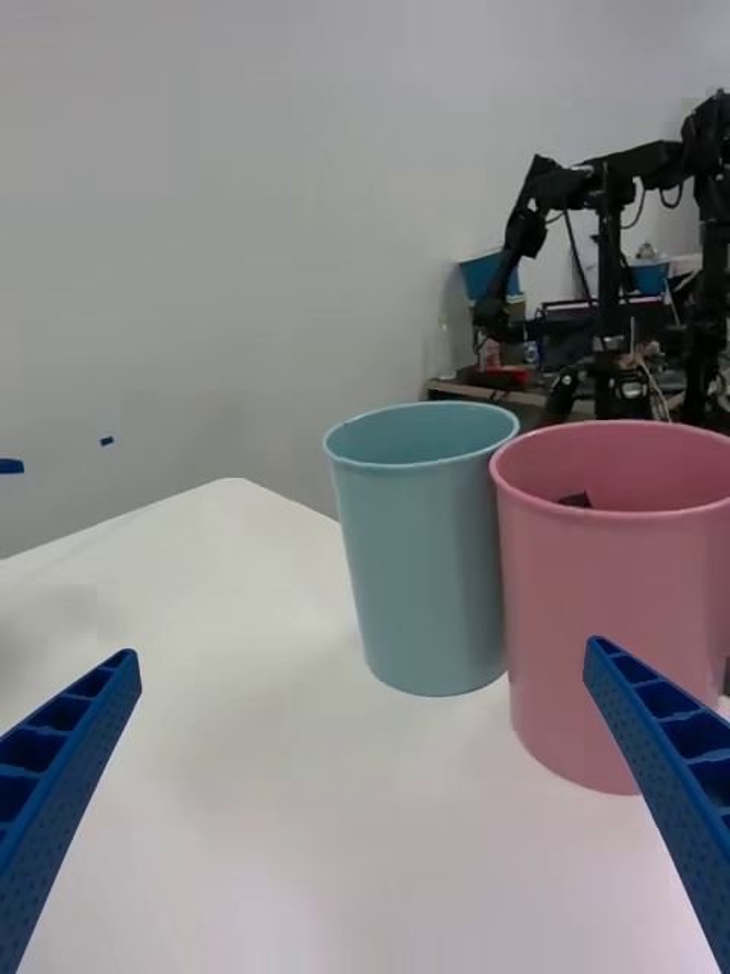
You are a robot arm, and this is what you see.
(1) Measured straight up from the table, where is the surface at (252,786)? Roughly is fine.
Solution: roughly 0.00 m
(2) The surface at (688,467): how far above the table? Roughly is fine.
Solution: roughly 0.20 m
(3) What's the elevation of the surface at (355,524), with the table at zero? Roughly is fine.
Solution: roughly 0.17 m
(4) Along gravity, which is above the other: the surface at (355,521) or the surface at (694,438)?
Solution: the surface at (694,438)
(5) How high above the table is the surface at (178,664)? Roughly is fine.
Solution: roughly 0.00 m
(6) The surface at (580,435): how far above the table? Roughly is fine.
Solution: roughly 0.21 m
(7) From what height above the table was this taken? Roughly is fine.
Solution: roughly 0.38 m
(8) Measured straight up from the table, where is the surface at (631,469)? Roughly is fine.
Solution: roughly 0.19 m
